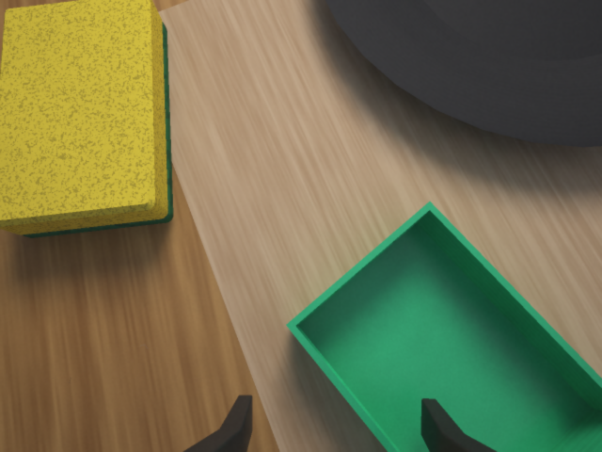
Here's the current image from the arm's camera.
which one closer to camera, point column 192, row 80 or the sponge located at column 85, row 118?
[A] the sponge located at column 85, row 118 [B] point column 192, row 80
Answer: [A]
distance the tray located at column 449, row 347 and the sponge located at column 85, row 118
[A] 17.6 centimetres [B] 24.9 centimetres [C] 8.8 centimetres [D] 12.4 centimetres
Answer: [A]
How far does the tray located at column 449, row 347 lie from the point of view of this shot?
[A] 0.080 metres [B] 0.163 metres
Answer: [B]
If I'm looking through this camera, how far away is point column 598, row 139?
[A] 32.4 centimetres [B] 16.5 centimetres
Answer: [B]
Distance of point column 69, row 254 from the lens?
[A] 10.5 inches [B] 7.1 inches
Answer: [B]
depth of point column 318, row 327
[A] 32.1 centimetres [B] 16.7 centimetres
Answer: [B]
